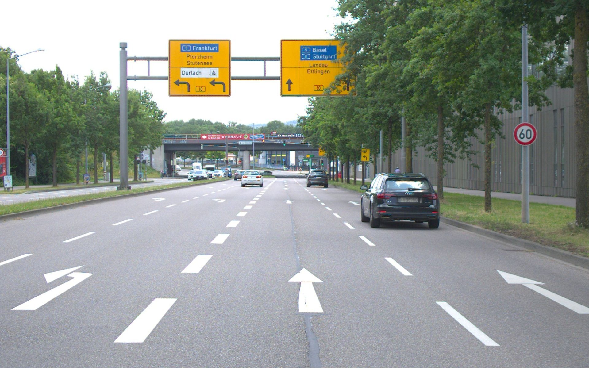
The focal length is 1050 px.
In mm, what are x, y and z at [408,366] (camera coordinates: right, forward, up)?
(883, 8002, -1412)

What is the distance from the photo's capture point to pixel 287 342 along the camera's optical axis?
357 inches

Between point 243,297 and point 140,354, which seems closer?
point 140,354

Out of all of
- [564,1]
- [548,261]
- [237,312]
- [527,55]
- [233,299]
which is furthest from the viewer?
[527,55]

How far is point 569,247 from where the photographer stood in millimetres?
19124

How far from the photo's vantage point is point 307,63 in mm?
54583

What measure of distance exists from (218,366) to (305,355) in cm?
82

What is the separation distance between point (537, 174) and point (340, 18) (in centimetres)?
1356

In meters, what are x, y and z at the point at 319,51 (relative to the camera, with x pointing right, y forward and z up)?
(1.41, 54.63, 6.64)

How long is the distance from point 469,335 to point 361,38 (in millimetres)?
39239

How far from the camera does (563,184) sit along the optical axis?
5059cm

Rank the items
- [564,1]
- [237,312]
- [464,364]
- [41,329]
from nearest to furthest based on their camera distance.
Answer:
[464,364] < [41,329] < [237,312] < [564,1]

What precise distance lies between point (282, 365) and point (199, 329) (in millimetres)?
1918

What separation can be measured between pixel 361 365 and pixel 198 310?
3.40 meters

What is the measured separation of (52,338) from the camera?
358 inches

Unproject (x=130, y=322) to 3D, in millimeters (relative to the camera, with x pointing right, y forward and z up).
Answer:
(-1552, 10055, -1354)

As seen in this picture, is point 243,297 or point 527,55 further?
point 527,55

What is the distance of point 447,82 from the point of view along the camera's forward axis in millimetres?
34155

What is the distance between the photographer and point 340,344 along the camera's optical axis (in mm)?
8984

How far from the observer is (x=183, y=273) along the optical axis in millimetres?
14925

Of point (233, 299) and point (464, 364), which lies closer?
point (464, 364)

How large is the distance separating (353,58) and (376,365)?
47364 mm

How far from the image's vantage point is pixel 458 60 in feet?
109
